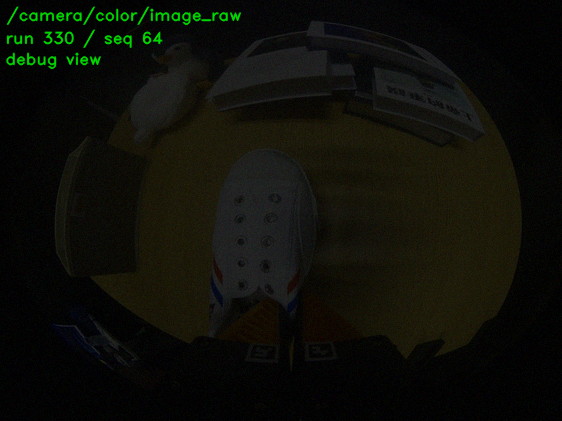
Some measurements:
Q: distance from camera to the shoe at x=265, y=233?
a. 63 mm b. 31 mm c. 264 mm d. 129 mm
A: d
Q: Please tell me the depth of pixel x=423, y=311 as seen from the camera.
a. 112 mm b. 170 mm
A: b
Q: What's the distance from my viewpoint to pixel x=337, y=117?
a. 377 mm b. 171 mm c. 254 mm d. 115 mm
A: c
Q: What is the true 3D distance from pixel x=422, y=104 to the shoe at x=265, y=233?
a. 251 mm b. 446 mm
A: a
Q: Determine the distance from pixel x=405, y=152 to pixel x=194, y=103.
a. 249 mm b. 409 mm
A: b
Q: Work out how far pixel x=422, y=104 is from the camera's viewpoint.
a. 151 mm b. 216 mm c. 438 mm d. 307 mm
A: a
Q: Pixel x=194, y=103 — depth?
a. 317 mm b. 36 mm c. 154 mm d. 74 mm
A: a
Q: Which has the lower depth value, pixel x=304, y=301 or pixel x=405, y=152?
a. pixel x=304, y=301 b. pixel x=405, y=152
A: a
